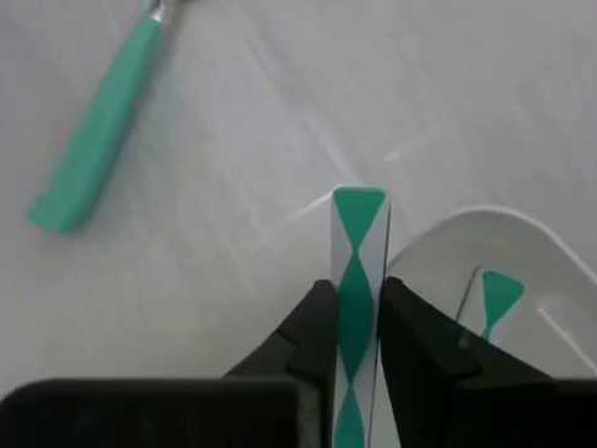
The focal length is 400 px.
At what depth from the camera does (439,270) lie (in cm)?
17.3

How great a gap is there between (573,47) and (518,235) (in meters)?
0.10

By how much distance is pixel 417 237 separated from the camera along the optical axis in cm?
17.8

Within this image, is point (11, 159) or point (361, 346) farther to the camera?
point (11, 159)

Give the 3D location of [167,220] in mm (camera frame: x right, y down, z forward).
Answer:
(-60, -1, 186)

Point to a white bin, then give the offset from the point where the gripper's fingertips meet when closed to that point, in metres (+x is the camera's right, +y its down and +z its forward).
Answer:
(500,249), offset (0.075, -0.007, 0.066)

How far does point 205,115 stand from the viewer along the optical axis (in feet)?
0.64

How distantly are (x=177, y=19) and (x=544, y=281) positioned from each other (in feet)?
0.71

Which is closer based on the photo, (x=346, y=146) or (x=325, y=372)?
(x=325, y=372)

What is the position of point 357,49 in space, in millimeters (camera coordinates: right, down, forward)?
(29, -87, 198)

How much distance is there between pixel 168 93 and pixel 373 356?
162 millimetres

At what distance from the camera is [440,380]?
61 millimetres

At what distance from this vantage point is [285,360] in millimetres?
63

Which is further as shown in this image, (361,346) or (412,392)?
(361,346)

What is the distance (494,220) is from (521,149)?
0.04 m

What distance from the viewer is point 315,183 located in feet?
0.61

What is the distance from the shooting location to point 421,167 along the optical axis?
0.18 meters

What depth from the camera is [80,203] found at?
18.2 centimetres
